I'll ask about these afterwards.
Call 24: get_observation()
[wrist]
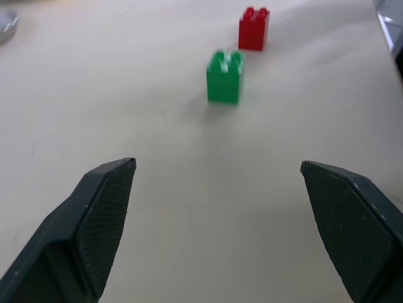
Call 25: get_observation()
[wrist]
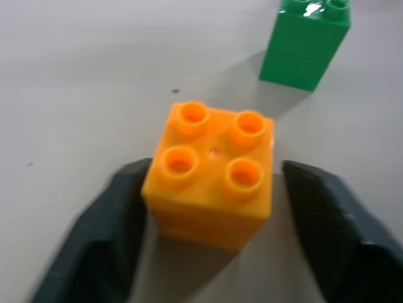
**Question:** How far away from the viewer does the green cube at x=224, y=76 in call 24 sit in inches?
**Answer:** 9.2 inches

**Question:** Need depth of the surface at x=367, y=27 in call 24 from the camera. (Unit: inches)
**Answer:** 12.8 inches

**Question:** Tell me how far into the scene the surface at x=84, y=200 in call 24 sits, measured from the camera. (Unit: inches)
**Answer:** 2.5 inches

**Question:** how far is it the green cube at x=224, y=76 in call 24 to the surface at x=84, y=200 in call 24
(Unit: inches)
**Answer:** 7.7 inches

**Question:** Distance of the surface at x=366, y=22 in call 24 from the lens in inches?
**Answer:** 13.2 inches

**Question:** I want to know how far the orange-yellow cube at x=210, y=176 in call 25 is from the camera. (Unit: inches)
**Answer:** 2.8 inches

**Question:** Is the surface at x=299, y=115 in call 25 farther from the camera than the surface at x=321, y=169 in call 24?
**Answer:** yes

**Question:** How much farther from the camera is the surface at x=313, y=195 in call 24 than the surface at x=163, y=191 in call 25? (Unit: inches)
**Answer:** 1.0 inches

